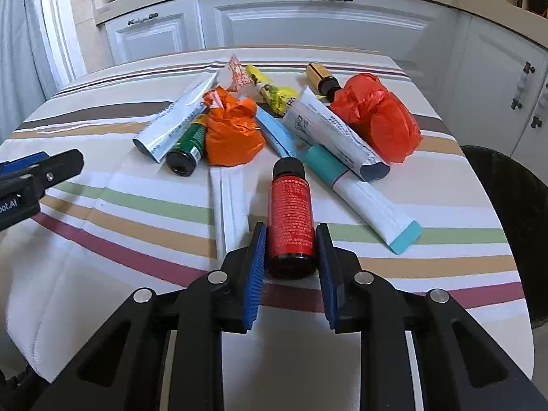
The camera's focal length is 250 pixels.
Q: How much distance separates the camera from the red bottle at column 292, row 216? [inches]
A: Approximately 4.7 inches
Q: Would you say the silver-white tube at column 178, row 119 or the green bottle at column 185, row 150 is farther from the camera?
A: The silver-white tube
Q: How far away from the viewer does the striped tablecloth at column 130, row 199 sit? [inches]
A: Approximately 5.9 inches
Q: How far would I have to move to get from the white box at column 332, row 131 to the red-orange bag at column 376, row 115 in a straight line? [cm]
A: Approximately 3.6 centimetres
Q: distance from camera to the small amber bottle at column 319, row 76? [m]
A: Approximately 0.254 metres
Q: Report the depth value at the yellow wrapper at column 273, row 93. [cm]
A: Approximately 22.5 centimetres
